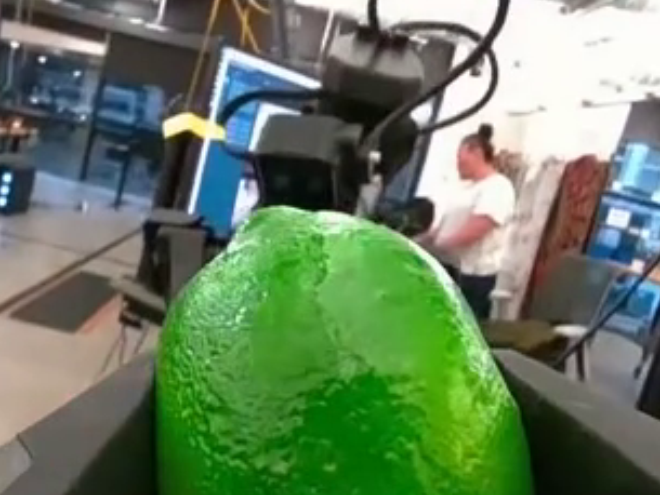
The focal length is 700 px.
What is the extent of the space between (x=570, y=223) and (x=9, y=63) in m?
4.581

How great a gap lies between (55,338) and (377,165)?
3762mm

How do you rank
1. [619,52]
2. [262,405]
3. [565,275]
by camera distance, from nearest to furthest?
[262,405], [565,275], [619,52]

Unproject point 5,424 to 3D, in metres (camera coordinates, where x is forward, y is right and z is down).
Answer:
(2.716, -1.326, 0.725)

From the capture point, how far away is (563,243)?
519.2 centimetres

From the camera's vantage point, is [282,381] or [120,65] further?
[120,65]

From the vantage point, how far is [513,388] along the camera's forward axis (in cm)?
9.5

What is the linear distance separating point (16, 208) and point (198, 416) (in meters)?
6.389

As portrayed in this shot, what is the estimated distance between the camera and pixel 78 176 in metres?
5.907

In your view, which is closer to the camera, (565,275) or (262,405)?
(262,405)

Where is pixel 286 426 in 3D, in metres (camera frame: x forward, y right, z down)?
(0.077, -0.005, 0.020)

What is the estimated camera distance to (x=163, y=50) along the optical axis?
5.717 meters

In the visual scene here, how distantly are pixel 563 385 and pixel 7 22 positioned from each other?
6377 millimetres

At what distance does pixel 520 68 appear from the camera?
5572 mm

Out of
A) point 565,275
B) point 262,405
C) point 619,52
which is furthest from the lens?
point 619,52

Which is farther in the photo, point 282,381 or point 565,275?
point 565,275

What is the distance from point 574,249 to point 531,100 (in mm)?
1241

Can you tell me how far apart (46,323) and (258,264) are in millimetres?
4294

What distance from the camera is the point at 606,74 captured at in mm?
5543

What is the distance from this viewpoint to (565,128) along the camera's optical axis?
5642 mm

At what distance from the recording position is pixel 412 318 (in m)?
0.085

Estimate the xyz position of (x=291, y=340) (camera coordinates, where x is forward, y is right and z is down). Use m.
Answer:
(0.081, -0.005, 0.011)

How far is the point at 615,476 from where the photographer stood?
7.3cm
